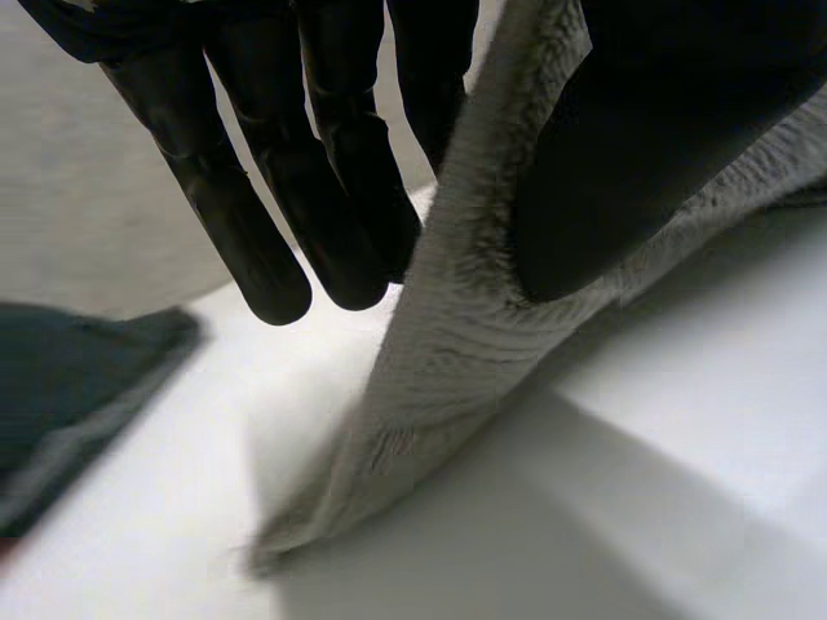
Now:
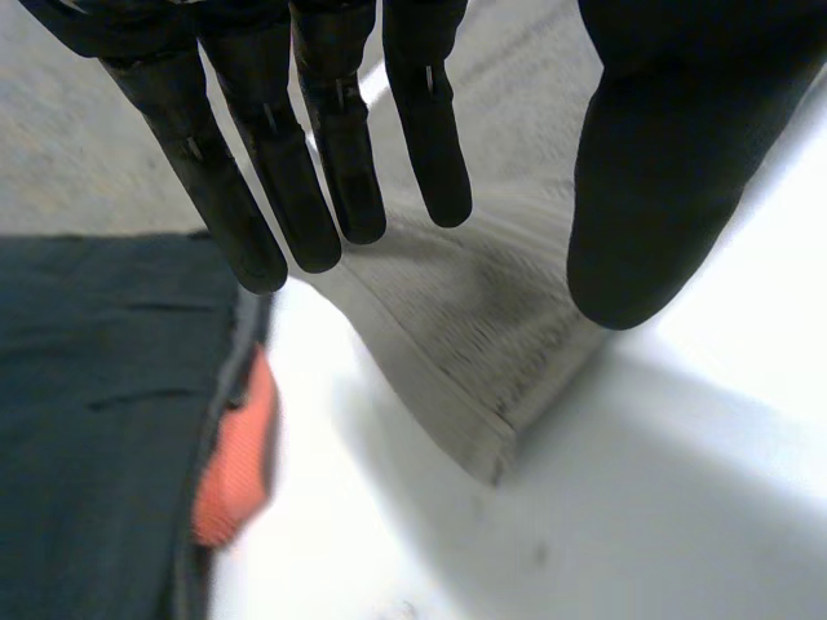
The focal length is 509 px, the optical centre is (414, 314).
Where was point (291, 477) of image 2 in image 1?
out of view
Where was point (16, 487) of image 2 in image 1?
out of view
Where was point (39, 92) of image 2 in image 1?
[52, 120]
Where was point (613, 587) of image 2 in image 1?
out of view
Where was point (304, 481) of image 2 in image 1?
out of view
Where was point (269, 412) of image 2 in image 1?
out of view
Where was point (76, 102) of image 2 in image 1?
[88, 140]
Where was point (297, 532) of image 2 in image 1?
out of view
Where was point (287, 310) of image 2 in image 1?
[101, 495]
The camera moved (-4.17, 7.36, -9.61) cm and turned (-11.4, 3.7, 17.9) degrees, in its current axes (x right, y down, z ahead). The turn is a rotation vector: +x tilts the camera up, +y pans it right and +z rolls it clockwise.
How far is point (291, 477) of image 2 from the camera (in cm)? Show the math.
Same point in image 1: out of view, so can't triangulate
Depth by eye ≈ 21.3 cm
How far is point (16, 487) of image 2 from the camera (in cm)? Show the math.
Same point in image 1: out of view, so can't triangulate
Depth by eye ≈ 20.8 cm
